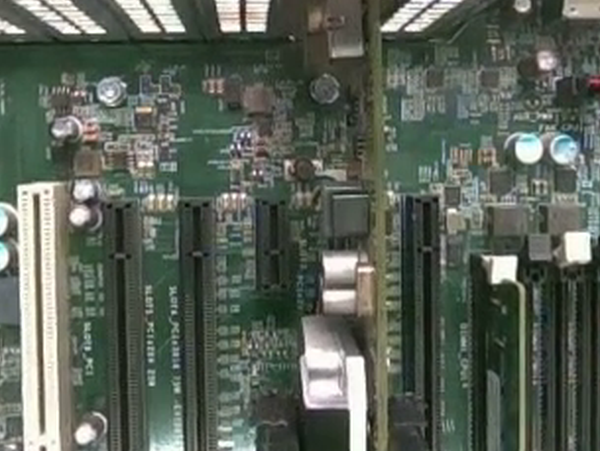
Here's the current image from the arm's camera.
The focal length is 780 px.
Query: how about the surface at (469,325), is it farther than 9 cm from the camera
Result: yes
Query: So how far away from us is the surface at (240,351) in this picture?
Result: 21.7 cm
Query: How far back from the lens is the surface at (240,32)?
Result: 19.8 cm
Query: Using depth, how far is the surface at (469,325) from the surface at (571,444)?
Result: 4.5 cm
Query: How far into the scene is the surface at (571,444), counting from the camera?
Result: 22.4 cm
